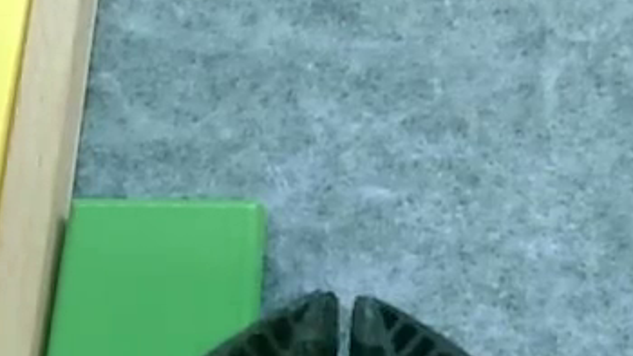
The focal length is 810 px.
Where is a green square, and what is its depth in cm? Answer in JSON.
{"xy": [158, 282], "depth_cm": 14.5}
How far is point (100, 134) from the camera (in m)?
0.16
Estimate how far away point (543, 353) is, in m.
0.15
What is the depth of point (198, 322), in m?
0.14
